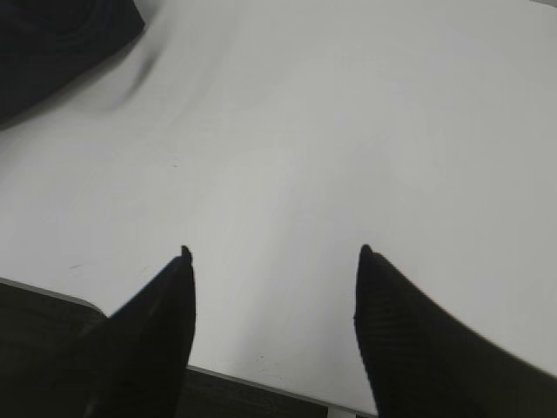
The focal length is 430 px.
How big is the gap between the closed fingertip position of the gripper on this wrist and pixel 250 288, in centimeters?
23.3

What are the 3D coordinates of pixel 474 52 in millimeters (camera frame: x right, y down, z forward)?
(246, -178, 546)

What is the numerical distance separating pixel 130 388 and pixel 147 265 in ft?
0.969

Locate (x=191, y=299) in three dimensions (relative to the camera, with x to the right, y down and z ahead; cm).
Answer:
(-2.3, 2.8, 11.2)

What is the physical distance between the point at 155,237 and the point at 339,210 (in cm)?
16.6

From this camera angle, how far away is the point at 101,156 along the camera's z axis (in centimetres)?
40.7

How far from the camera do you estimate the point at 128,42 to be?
1.623ft

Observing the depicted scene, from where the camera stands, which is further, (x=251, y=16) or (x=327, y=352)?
(x=251, y=16)

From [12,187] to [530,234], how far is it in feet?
1.543

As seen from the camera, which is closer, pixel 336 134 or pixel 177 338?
pixel 177 338

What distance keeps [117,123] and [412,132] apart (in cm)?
30.6

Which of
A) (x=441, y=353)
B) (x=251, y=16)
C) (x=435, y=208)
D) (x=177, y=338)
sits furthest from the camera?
(x=251, y=16)

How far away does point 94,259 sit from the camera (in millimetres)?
350

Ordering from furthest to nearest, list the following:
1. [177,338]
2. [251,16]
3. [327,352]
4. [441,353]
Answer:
[251,16] → [327,352] → [177,338] → [441,353]

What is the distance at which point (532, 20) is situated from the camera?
1.960ft

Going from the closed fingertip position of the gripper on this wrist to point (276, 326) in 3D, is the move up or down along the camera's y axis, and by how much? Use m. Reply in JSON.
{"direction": "down", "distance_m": 0.078}

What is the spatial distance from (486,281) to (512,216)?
0.261 ft

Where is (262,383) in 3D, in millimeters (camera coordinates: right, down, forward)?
(-13, 137, 308)

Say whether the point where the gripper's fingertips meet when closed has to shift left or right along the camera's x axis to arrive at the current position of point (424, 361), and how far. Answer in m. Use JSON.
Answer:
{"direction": "right", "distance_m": 0.026}

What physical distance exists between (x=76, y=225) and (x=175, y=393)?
305mm

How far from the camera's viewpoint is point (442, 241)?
15.24 inches

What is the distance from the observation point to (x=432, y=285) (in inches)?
14.26

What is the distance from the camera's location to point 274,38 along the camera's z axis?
528 millimetres

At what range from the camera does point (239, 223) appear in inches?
14.96

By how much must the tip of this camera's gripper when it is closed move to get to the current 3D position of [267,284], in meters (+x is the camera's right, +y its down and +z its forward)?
(-0.010, 0.050, 0.229)

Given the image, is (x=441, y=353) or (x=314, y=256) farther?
(x=314, y=256)

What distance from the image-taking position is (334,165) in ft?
1.396
